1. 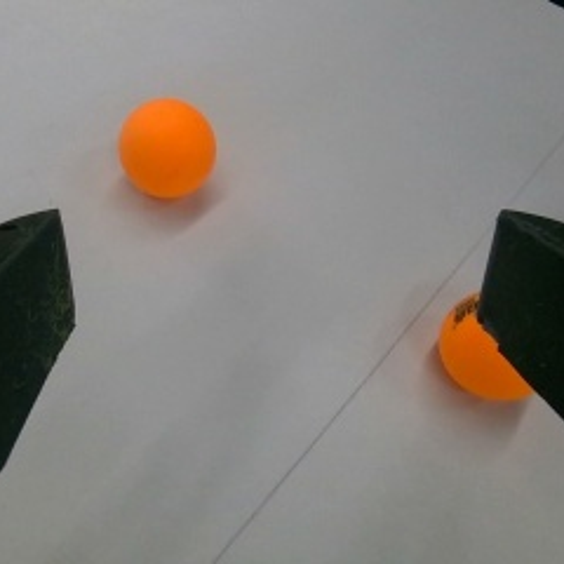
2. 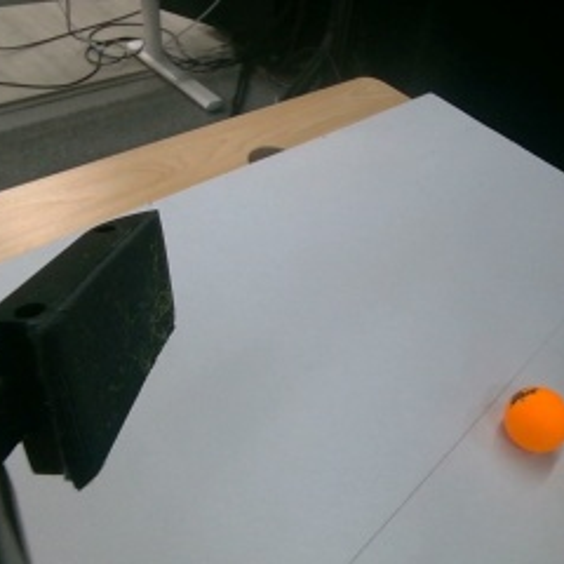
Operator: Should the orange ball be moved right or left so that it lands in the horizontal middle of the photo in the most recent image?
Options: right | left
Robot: left
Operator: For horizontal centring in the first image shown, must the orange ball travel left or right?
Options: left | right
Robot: right
